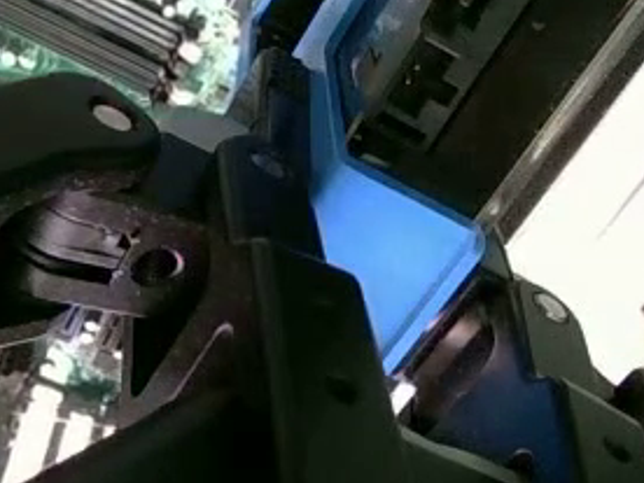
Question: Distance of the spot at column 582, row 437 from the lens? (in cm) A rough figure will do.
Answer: ~10 centimeters

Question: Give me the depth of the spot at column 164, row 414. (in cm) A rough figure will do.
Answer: ~8 centimeters

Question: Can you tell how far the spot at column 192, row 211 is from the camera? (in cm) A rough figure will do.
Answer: ~11 centimeters

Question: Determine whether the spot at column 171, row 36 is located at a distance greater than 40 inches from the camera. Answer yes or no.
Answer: no

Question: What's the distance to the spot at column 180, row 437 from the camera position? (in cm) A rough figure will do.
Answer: ~8 centimeters

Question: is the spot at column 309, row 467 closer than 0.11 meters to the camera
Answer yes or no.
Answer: yes

